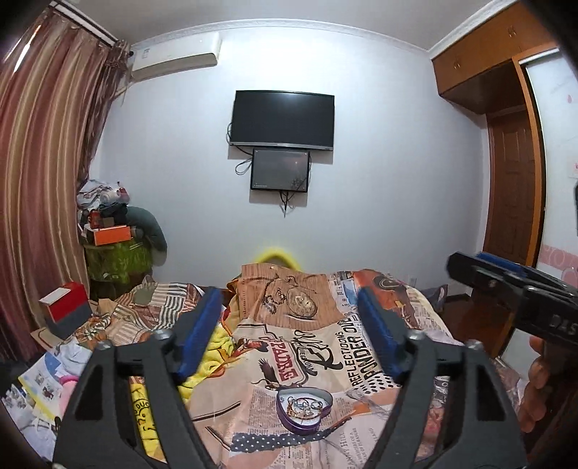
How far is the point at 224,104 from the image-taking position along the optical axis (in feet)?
4.77

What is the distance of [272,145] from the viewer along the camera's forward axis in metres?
1.46

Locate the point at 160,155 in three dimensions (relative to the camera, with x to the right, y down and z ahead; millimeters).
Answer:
(-1051, -629, 1500)

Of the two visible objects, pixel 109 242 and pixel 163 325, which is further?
pixel 109 242

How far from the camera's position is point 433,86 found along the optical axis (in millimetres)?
1436

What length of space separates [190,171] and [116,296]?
1.13 m

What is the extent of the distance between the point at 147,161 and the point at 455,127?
2.82 meters

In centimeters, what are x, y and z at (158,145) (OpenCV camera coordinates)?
(-107.3, -71.7, 148.4)

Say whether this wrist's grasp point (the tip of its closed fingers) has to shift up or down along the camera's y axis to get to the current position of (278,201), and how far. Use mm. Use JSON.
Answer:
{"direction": "up", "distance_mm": 265}

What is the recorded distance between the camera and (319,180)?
62.38 inches

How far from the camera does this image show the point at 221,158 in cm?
153.1

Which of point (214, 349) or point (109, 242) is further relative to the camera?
point (109, 242)

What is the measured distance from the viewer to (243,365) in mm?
405

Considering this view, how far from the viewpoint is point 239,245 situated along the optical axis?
1.65 metres

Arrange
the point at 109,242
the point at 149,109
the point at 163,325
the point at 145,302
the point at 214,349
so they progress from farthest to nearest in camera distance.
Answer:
the point at 149,109 > the point at 109,242 > the point at 145,302 > the point at 163,325 > the point at 214,349

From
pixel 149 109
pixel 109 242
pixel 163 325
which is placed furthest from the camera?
pixel 149 109

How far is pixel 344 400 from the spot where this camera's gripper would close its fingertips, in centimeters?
36.4

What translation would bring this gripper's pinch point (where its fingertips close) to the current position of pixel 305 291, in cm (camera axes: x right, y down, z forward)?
(6.2, 20.3, 75.0)

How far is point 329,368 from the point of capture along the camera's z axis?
42.4 centimetres

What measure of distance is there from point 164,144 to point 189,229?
0.75 m

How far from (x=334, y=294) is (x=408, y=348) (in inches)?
35.52

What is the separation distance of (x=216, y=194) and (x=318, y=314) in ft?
3.90

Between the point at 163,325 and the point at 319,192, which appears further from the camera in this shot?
the point at 319,192

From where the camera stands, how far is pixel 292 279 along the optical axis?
2.949 ft

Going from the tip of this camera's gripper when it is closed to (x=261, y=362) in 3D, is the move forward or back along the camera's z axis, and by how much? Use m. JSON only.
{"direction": "forward", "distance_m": 0.294}

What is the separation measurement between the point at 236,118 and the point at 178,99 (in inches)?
23.87

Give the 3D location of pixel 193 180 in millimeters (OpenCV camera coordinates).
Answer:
(-736, -396, 1550)
